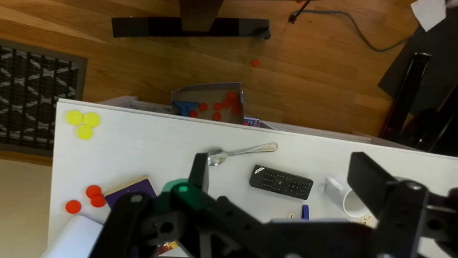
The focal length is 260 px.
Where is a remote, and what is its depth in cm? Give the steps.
Location: (281, 181)
Opposite edges: (251, 174), (310, 190)
Apparent span = √((310 − 251)² + (190 − 174)²) = 61 px
Real span ≈ 15.8 cm
Depth = focal length × real span / apparent span = 260 × 15.8 / 61 = 67.3 cm
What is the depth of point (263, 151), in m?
0.653
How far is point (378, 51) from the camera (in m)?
1.380
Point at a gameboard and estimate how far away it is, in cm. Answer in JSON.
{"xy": [305, 212], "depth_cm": 69.9}
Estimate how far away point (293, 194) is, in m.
0.665
